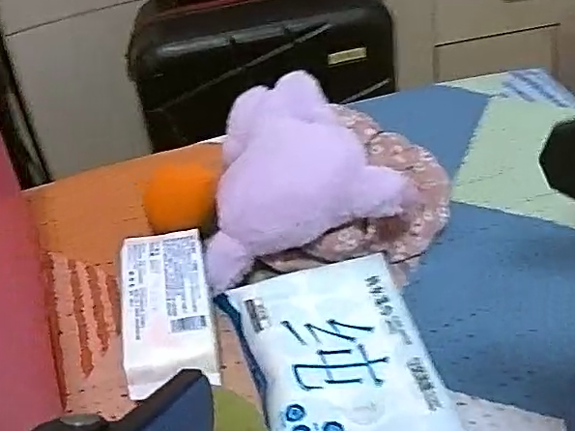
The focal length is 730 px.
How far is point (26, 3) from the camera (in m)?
0.94
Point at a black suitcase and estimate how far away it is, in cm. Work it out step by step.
Pixel: (260, 53)
Edge pixels: (128, 78), (389, 10)
Size in the image = sqrt((389 - 128)^2 + (78 - 10)^2) = 270 px
Real size ≈ 34.7 cm
Depth = focal length * real size / size in the image = 730 * 34.7 / 270 = 93.8 cm
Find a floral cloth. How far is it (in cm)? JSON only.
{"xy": [427, 194], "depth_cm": 36.2}
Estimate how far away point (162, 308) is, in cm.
30.5
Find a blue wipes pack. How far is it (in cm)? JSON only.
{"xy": [352, 382], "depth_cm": 27.7}
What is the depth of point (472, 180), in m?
0.41
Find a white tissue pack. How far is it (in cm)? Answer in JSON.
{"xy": [170, 314], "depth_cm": 30.2}
